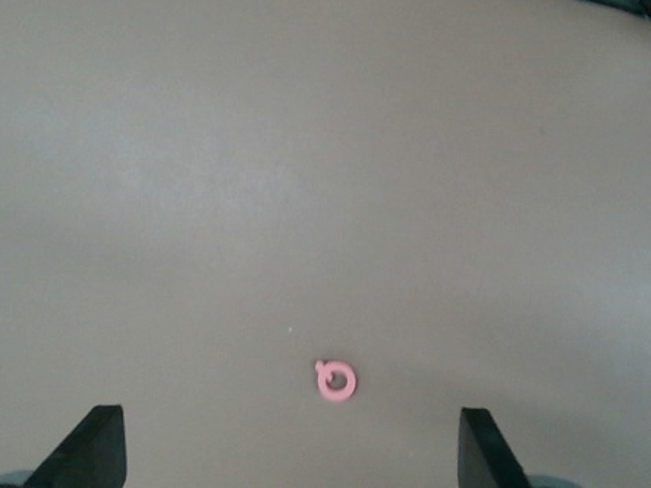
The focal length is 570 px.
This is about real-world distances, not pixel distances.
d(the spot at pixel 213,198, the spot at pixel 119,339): 153 millimetres.
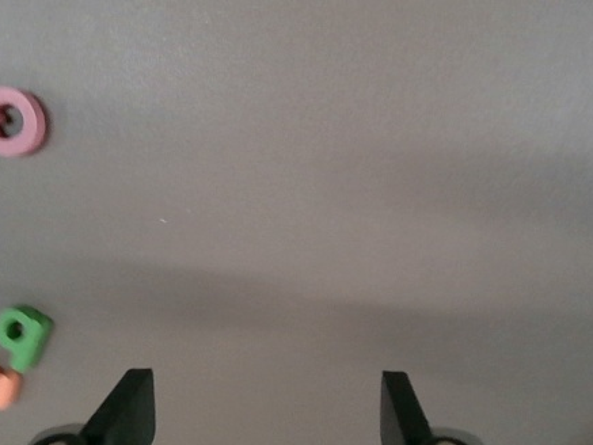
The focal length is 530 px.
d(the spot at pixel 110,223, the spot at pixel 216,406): 112 millimetres.
